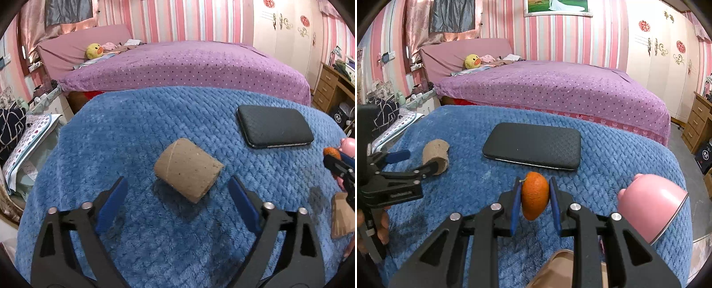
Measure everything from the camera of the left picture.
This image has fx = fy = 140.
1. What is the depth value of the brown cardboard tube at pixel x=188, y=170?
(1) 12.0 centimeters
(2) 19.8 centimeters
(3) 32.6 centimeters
(1)
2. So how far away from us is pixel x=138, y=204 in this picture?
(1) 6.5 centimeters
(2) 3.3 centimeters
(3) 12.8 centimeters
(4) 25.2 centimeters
(3)
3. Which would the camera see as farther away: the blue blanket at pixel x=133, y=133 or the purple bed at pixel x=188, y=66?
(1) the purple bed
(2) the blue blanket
(1)
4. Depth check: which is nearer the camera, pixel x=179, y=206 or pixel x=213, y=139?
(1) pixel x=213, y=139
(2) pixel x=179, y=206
(2)
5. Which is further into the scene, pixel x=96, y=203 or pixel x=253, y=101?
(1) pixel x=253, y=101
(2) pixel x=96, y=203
(1)
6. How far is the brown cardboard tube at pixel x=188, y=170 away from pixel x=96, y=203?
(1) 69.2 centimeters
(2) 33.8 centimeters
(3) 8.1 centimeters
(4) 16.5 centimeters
(3)
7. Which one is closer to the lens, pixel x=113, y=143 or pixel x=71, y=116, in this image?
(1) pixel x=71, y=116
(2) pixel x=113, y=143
(2)
